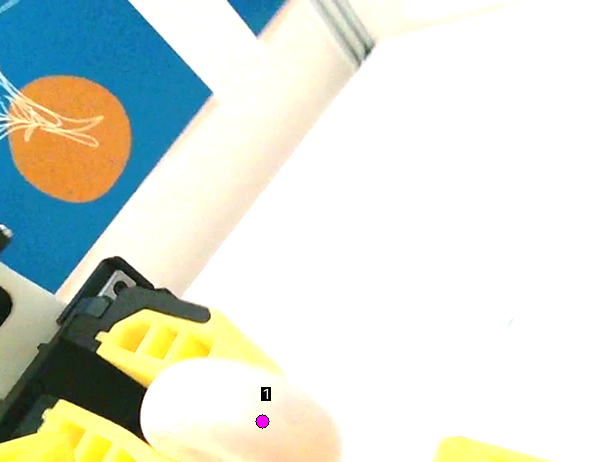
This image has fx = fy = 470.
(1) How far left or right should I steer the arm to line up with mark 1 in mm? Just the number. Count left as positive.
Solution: -2
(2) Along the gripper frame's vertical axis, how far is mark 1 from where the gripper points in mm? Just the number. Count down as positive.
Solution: -6
